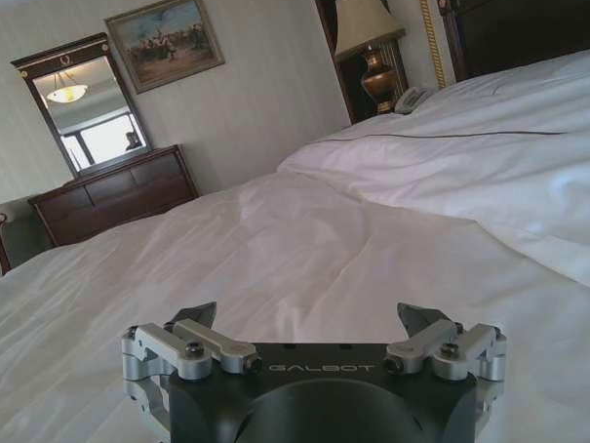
### distance from the surface at 77,216 to the surface at 425,65? Roughly is fine. Say it as you would aloud.
two hundred sixty-three centimetres

### How far away from the viewer does the surface at 425,65 sit? Roughly is fine. Say it as you would aloud.
two hundred twenty centimetres

### depth from camera for the surface at 219,219
Roughly is fine. Say it as you would aloud.
one hundred three centimetres

### what's the real distance the surface at 24,212 to the surface at 483,42
Roughly is fine. Say it as you would aloud.
three hundred five centimetres

### Tell me the distance between the surface at 569,42 and the surface at 477,124. Roughly is fine. Say it as you would aloud.
one hundred nine centimetres

### Is the surface at 77,216 located more distant from the camera compared to the surface at 483,42?
yes

### What's the distance from my viewpoint to the surface at 477,124? Roughly is fine. Say it as you would aloud.
sixty-four centimetres

